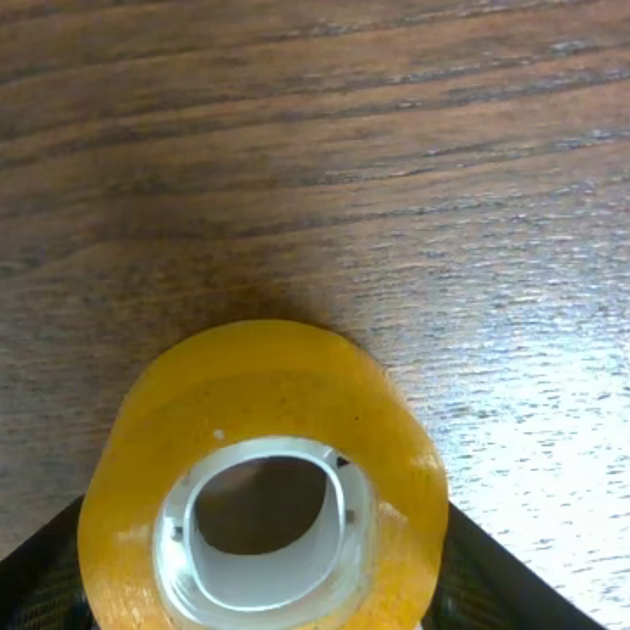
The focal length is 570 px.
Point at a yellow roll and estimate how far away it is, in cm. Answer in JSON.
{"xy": [261, 403], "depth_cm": 7.1}
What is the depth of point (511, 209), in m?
0.084
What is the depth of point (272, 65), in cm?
7.6
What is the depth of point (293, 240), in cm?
8.4
